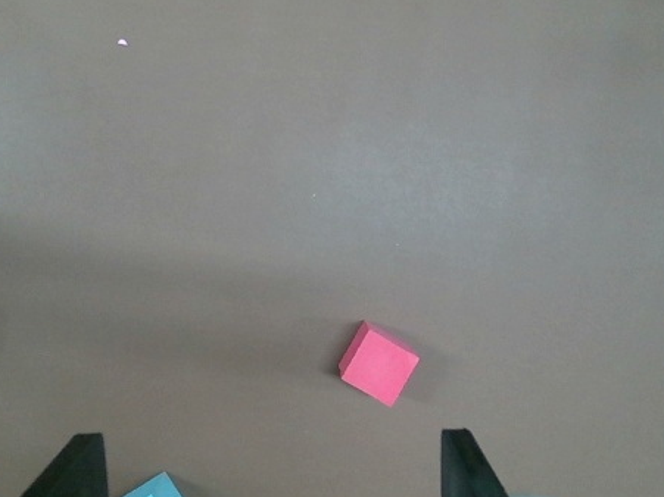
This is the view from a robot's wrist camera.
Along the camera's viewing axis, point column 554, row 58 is 63 cm out.
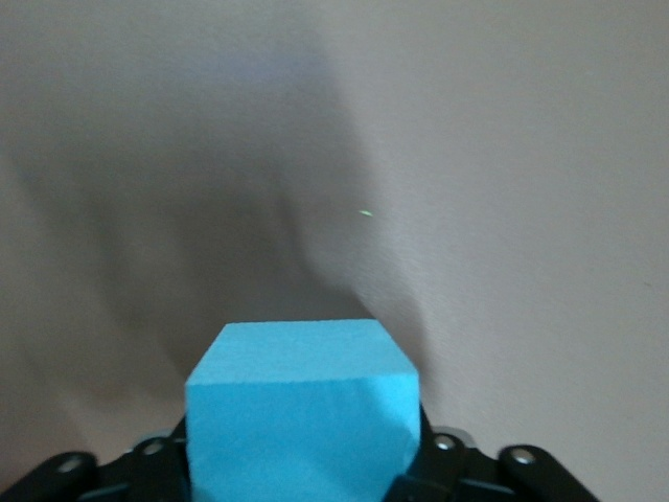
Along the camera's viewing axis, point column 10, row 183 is 14 cm out.
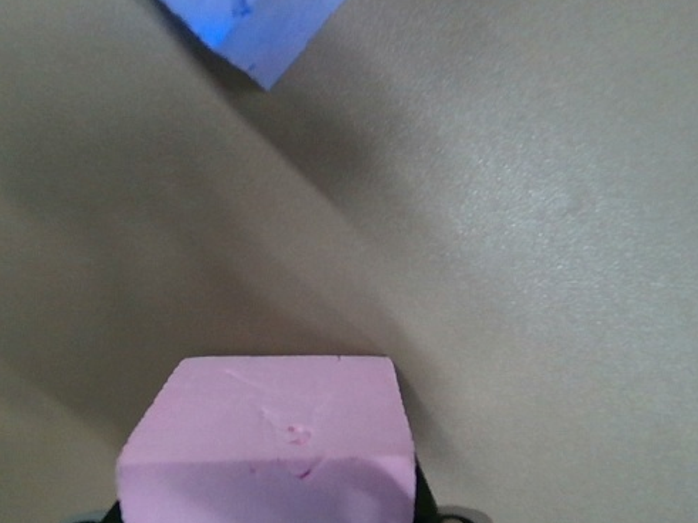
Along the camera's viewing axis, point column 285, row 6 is 11 cm out.
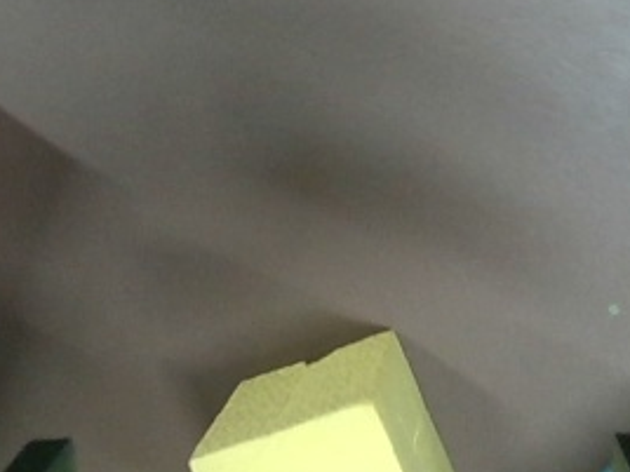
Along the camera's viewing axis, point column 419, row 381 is 32 cm out.
